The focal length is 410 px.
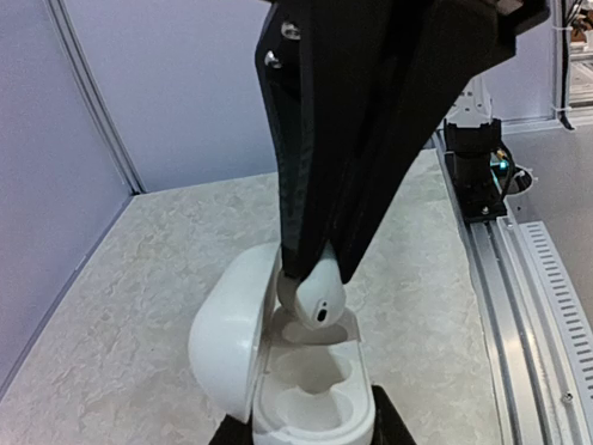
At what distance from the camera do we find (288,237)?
100 mm

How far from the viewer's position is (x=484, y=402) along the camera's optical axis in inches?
13.97

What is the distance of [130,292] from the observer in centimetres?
65.1

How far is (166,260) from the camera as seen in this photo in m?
0.701

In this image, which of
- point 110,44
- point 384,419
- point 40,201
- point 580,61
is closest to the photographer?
point 384,419

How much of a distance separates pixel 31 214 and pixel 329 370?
0.783 metres

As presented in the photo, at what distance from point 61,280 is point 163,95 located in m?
0.455

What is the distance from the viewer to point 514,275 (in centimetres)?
46.5

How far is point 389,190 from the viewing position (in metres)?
0.095

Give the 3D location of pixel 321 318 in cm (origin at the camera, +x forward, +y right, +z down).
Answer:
(9.6, 0.6, 2.3)

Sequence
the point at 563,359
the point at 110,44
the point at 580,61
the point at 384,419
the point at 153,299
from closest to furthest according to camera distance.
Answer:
1. the point at 384,419
2. the point at 563,359
3. the point at 153,299
4. the point at 110,44
5. the point at 580,61

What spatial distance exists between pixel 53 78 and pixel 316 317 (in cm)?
90.2

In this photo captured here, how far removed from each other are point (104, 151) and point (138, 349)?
561mm

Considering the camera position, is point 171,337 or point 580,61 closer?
point 171,337

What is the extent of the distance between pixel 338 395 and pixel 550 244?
528mm

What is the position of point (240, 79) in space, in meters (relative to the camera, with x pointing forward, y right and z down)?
(0.795, -0.116, -0.292)

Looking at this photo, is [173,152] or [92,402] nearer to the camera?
[92,402]

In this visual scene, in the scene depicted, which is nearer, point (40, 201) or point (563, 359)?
point (563, 359)

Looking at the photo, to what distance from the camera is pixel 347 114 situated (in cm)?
8.5

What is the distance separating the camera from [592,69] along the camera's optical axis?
86.2 centimetres

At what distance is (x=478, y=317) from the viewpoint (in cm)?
43.7

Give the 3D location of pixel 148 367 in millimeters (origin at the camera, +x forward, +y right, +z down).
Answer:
(508, -201, 200)

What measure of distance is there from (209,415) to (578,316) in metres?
0.442
